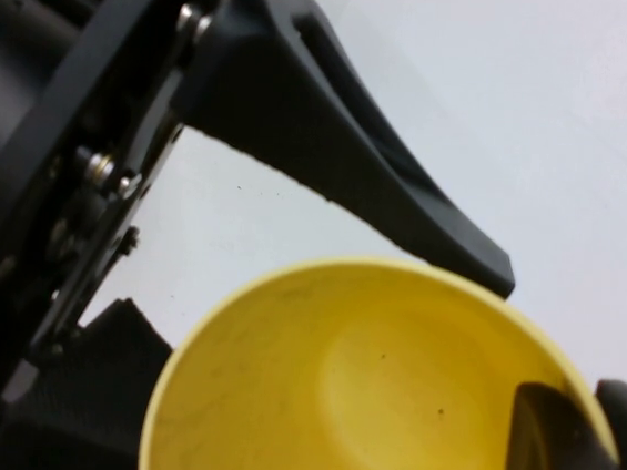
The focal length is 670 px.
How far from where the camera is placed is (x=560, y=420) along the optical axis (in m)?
0.096

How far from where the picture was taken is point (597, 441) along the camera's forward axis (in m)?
0.091

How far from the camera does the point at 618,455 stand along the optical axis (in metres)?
0.096

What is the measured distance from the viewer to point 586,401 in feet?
0.324

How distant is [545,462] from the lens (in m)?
0.090

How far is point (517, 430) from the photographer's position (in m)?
0.113
